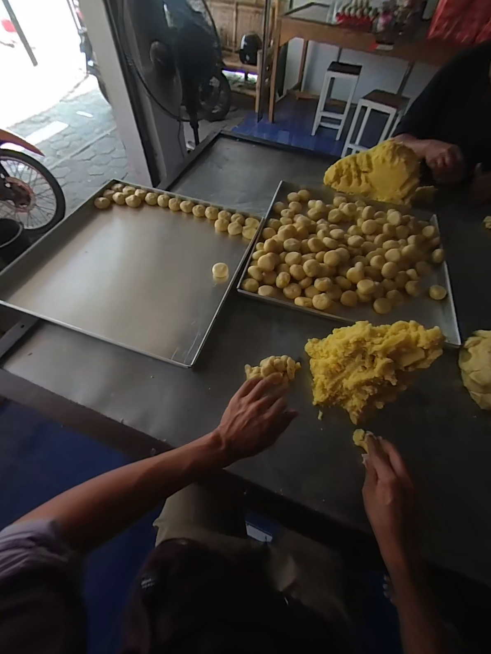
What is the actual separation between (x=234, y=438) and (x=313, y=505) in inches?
6.96

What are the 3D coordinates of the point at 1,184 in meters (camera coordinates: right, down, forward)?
(-1.573, -0.922, 1.620)

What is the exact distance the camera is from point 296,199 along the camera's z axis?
2.680ft

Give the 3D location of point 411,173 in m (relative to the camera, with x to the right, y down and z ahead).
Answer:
(0.505, -0.466, 0.764)

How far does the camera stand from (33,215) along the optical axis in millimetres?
1772

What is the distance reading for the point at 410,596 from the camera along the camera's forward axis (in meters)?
0.315

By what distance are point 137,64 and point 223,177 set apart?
83.2cm

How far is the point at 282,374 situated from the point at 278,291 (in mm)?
224

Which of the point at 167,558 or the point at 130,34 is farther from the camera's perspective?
the point at 130,34

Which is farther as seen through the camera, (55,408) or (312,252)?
(312,252)

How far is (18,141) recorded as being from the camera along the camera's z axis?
1560 millimetres

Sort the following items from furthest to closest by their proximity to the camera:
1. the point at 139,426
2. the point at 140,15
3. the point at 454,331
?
the point at 140,15 → the point at 454,331 → the point at 139,426

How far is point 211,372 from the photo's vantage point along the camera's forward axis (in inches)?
21.00

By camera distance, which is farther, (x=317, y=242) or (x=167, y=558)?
(x=317, y=242)

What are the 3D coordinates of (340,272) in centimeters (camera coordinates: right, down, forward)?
(25.0, -14.3, 66.3)

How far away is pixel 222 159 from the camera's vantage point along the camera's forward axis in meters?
0.978

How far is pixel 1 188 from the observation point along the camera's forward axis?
1638 mm

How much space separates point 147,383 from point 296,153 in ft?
3.375

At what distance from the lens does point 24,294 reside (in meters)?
0.921

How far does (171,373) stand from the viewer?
0.510 m

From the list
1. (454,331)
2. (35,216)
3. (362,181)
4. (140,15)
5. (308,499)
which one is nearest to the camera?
(308,499)

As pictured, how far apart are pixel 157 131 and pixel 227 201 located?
99.6cm

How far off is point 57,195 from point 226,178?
5.167ft
